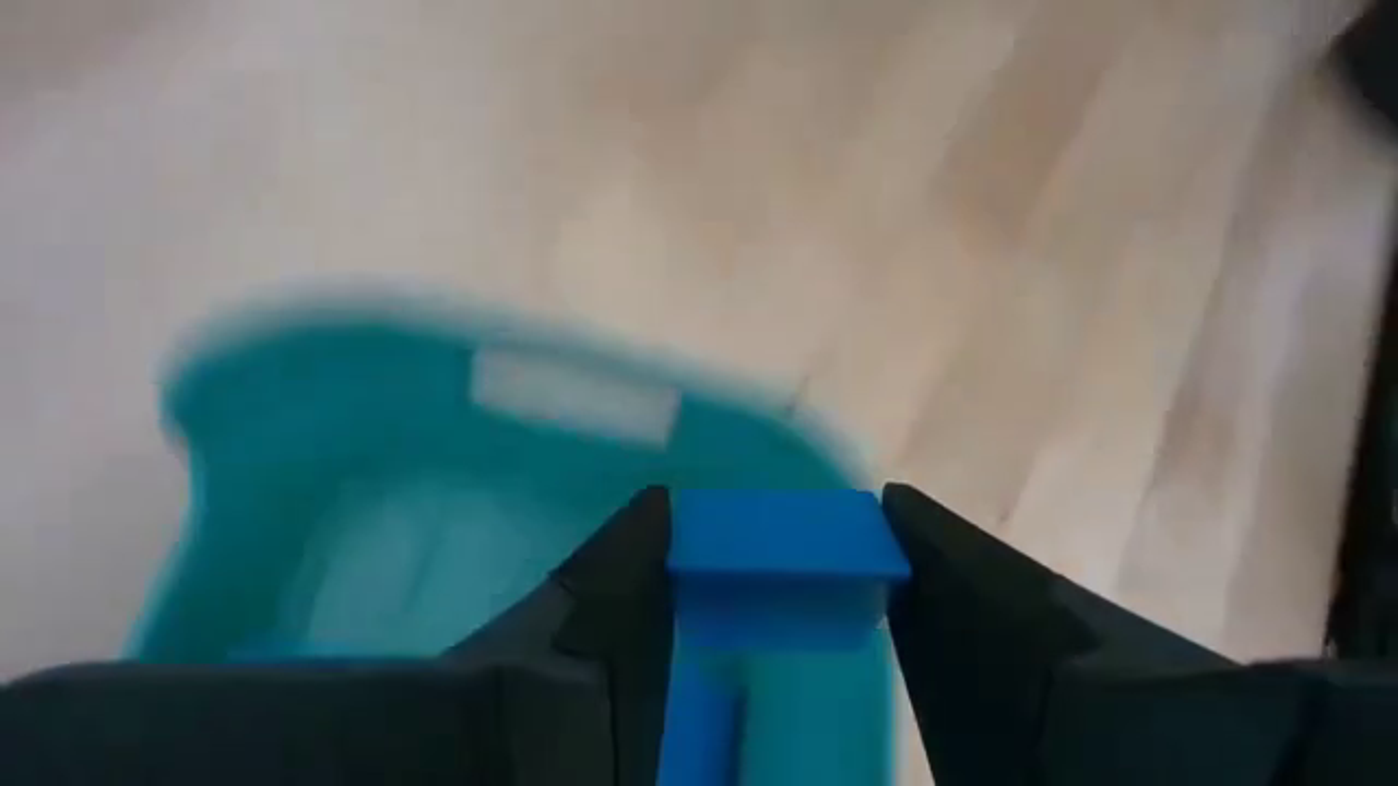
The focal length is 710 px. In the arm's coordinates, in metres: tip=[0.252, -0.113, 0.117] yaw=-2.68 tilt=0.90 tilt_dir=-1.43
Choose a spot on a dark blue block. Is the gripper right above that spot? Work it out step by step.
Dark blue block: pixel (789, 542)
Going straight down, the gripper lands at: (770, 523)
Gap right in the image ~ -0.007 m, ignoring height (the point only appears right of the landing spot because of the viewpoint)
Gap up in the image ~ -0.009 m
Image right, in the arm's axes = (cos(yaw), sin(yaw)) = (cos(-2.68), sin(-2.68)) = (-0.895, -0.445)
Image up, in the arm's axes = (-sin(yaw), cos(yaw)) = (0.445, -0.895)
Move = gap right * image right + gap up * image up = -0.007 * (-0.895, -0.445) + (-0.009) * (0.445, -0.895) = (0.002, 0.011) m
New position = tip + move = (0.252, -0.113) + (0.002, 0.011) = (0.254, -0.102) m
Distance to move = sqrt(0.002**2 + 0.011**2) = 0.011 m
Lined up (within 0.02 m)? 0.011 < 0.02, so yes
